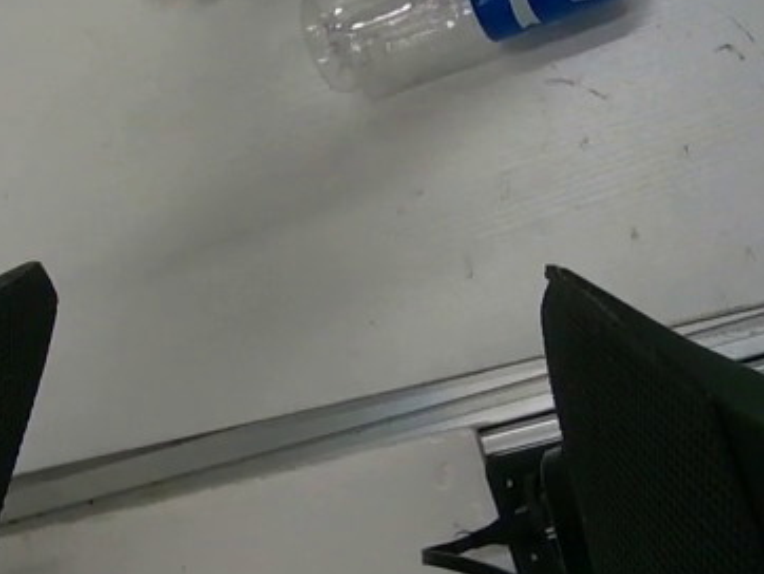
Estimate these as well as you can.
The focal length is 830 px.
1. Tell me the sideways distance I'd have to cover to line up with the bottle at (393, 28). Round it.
right: 4 centimeters
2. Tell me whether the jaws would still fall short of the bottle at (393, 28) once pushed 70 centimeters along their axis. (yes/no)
no
